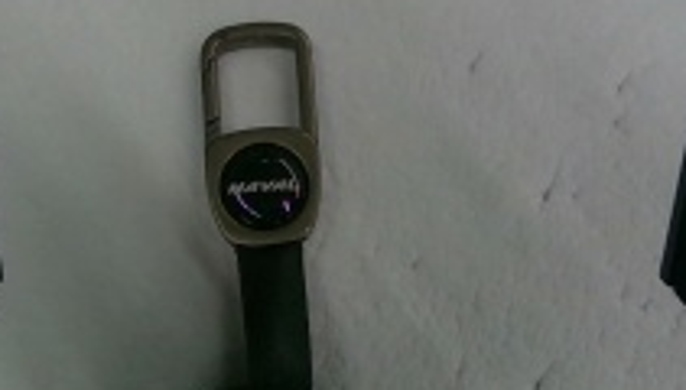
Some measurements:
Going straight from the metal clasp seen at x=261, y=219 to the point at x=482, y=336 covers 0.044 m.
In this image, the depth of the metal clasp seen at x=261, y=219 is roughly 0.122 m.
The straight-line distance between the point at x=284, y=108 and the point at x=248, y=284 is 0.035 m.
